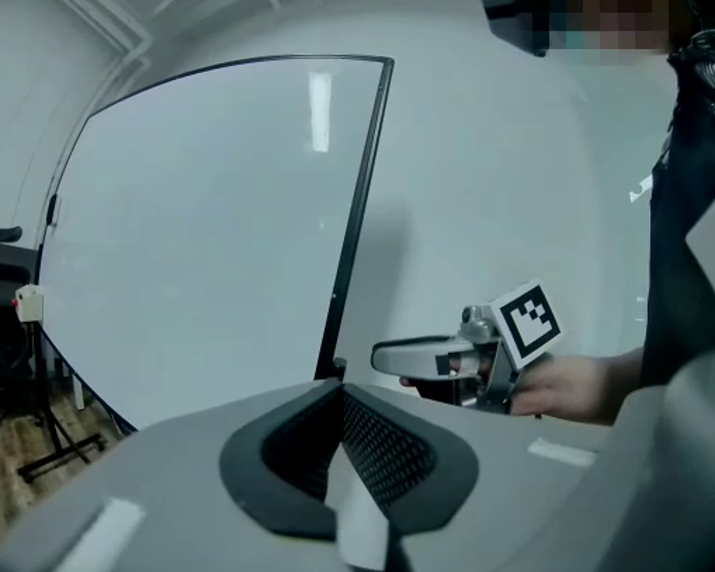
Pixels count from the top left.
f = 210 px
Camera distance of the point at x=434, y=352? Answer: 18.6 cm.
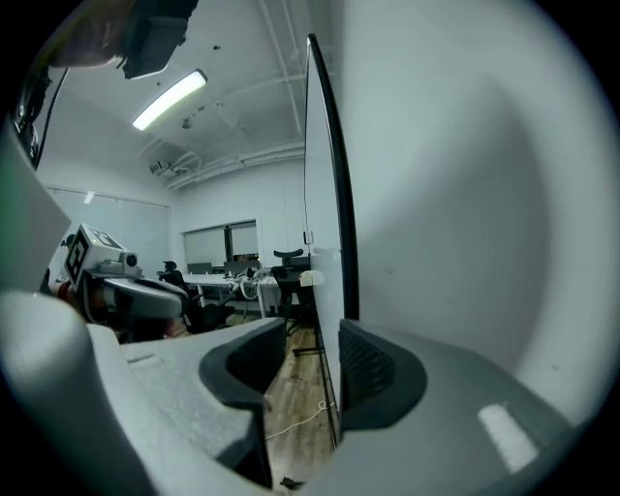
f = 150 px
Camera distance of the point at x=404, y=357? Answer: 4.9 cm.
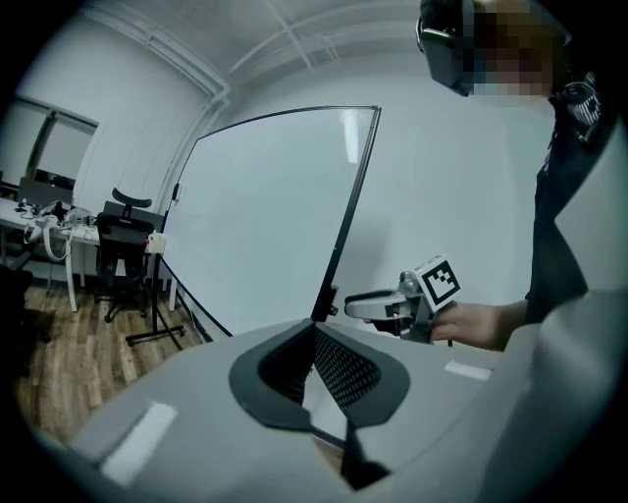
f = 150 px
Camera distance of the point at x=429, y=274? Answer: 18.1 cm.
